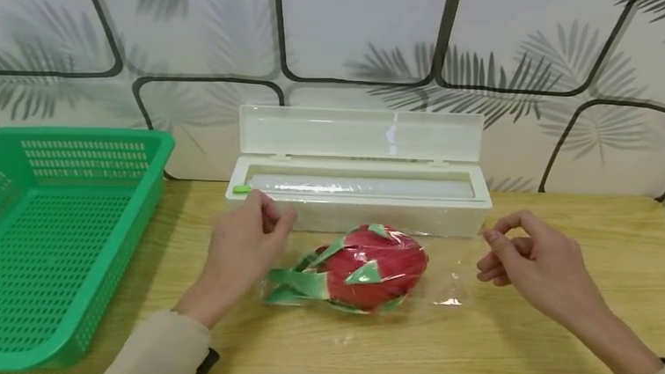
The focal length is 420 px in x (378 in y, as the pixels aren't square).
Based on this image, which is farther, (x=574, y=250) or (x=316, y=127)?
(x=316, y=127)

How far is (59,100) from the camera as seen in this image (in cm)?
55.6

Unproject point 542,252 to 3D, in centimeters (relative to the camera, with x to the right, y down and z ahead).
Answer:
(19.4, 6.7, 38.8)

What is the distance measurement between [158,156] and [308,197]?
7.94 inches

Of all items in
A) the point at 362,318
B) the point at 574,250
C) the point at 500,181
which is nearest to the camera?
the point at 574,250

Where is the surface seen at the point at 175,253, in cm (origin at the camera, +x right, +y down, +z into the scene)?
(-20.5, 9.5, 56.6)

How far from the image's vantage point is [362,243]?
46.0 centimetres

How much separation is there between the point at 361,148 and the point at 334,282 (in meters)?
0.222

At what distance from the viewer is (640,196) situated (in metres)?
0.644

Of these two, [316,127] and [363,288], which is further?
[316,127]

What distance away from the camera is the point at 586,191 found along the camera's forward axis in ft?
2.124

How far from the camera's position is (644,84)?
50.1cm

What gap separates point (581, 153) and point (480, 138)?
15.8 centimetres

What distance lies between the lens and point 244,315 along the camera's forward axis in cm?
49.5

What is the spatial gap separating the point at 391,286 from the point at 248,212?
176 millimetres

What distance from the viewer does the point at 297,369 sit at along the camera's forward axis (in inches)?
18.06

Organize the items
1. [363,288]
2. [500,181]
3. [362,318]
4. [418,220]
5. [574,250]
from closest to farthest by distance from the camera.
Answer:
[574,250]
[363,288]
[362,318]
[418,220]
[500,181]

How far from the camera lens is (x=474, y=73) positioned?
51.9 centimetres

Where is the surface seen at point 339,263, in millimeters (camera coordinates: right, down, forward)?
(7, 89, 451)

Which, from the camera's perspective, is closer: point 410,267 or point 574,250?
point 574,250

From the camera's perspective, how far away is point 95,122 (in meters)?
0.591

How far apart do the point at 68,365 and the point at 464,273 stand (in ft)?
1.467

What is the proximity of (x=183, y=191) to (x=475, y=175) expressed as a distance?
43.1 cm
